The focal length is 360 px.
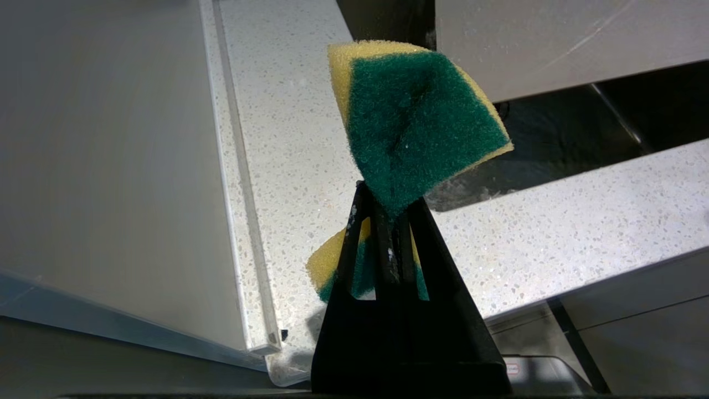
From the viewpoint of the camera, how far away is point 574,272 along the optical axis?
1.005 feet

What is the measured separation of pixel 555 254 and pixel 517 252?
0.109 ft

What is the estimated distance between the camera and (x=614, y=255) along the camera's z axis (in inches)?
12.29

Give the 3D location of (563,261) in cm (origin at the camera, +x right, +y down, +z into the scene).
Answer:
(18.1, 4.9, 31.1)

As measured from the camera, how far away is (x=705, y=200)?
331mm

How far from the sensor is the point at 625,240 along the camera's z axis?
0.317 metres

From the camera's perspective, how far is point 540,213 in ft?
1.088

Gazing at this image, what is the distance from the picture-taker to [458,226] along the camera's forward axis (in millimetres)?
329

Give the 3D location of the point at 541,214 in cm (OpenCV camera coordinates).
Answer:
(17.2, 0.9, 33.1)

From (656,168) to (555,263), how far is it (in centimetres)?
15.3

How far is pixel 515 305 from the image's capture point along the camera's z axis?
0.296 metres

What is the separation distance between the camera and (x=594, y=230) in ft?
1.057
